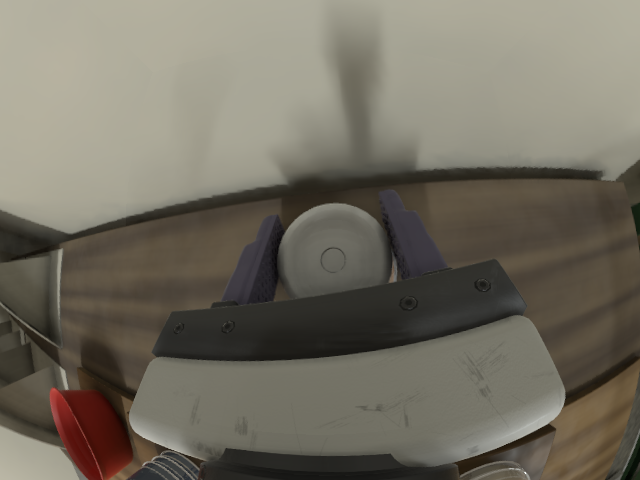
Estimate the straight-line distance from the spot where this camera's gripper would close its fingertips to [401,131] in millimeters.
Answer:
84

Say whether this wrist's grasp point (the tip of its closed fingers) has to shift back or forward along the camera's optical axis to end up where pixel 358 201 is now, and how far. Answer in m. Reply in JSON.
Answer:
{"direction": "forward", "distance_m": 0.043}

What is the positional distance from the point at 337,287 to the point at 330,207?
4.1cm

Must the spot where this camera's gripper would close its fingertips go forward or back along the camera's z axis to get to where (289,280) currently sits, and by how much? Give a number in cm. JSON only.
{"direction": "back", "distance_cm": 2.9}

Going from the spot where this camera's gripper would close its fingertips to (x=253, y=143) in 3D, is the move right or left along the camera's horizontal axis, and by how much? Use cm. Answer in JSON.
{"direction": "left", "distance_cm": 5.6}

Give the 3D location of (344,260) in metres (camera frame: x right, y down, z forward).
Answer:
(0.012, 0.010, 0.122)

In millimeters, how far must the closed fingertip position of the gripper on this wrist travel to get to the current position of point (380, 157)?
86

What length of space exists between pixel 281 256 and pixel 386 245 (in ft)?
0.175

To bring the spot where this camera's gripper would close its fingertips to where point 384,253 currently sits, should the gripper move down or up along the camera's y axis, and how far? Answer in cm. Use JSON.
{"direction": "down", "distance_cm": 2.1}

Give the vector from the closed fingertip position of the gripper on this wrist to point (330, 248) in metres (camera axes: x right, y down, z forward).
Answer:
(-0.001, 0.019, -0.027)

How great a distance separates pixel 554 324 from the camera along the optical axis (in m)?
0.137

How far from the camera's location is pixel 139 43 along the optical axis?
0.068 meters

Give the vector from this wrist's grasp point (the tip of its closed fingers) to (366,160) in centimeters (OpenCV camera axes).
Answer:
(3.4, -5.4, 5.2)

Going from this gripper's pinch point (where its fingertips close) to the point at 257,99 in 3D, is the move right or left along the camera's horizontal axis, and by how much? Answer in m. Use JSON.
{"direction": "left", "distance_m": 0.043}

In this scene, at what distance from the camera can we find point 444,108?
0.437ft

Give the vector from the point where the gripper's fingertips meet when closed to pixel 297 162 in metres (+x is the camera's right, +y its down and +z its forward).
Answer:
(-0.026, -0.051, 0.052)

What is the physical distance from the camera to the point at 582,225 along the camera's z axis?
14.5 centimetres

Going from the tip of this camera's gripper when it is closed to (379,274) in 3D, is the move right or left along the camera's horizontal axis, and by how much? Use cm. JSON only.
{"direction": "right", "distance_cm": 2.2}

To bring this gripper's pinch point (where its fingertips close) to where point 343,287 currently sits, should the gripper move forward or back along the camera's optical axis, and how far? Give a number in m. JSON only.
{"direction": "back", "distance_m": 0.033}
